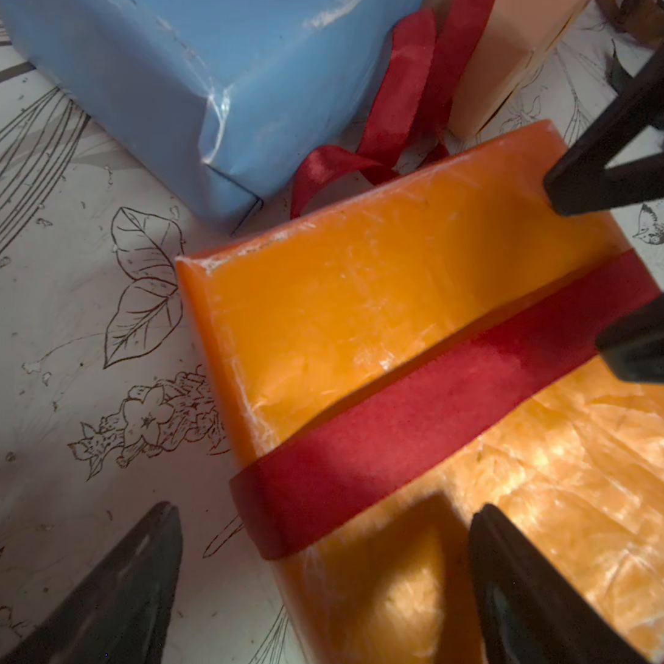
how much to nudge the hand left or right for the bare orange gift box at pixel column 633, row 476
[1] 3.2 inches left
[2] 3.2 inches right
[2] 3.2 inches right
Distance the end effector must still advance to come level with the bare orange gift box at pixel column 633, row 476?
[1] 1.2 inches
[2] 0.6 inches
[2] 0.6 inches
